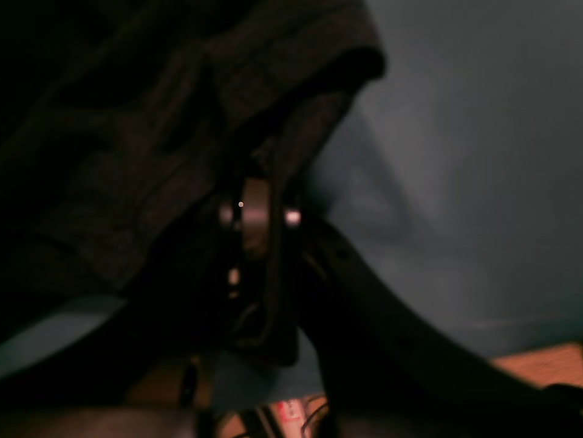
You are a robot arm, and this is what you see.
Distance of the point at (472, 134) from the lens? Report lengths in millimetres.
138 millimetres
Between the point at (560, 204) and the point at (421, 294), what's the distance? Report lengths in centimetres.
6.0 centimetres
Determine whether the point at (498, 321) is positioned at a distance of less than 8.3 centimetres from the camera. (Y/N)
N
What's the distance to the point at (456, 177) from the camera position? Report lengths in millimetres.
139 millimetres
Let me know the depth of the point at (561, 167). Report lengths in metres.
0.130 metres
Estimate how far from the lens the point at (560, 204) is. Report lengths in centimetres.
13.0 centimetres
